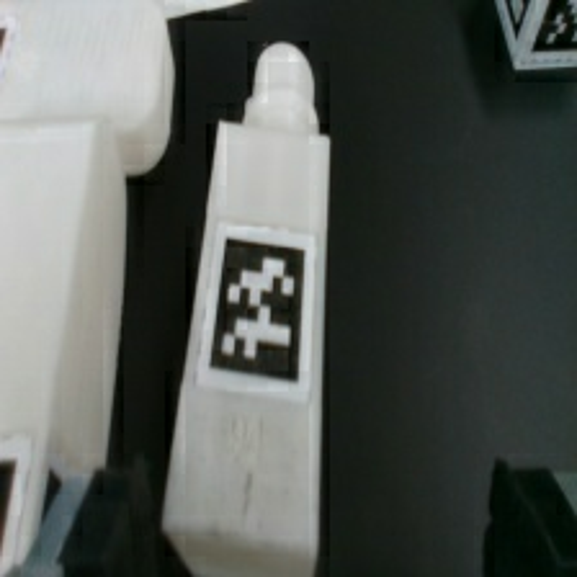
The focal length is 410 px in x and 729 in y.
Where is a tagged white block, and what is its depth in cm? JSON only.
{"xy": [243, 490], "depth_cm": 8.0}
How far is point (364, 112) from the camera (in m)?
0.152
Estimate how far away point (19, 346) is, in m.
0.089
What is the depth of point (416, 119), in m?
0.151
